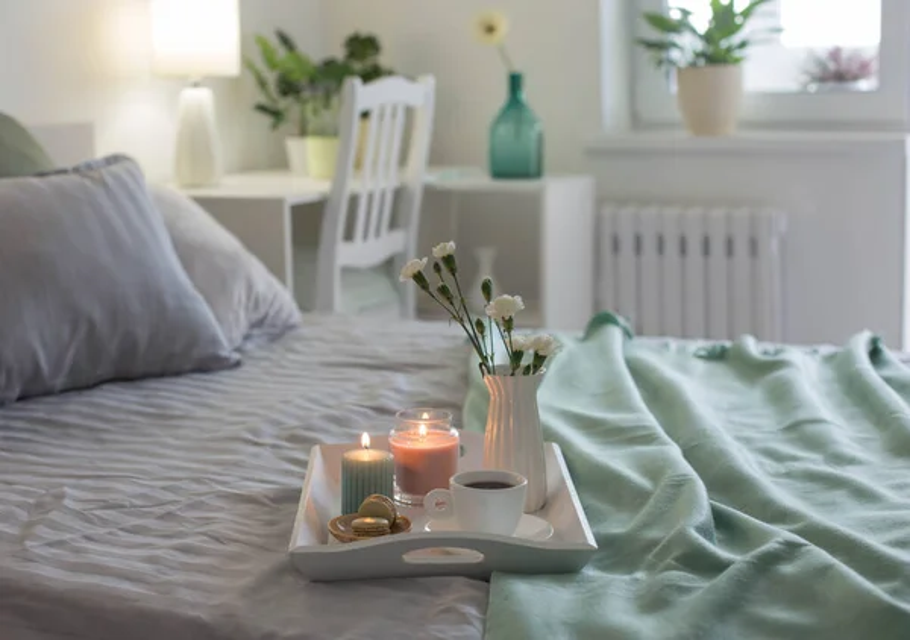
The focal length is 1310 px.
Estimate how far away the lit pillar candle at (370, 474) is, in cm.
131.7
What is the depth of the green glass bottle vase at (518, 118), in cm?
322.5
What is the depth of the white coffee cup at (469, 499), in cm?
118.7
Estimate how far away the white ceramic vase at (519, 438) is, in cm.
132.2
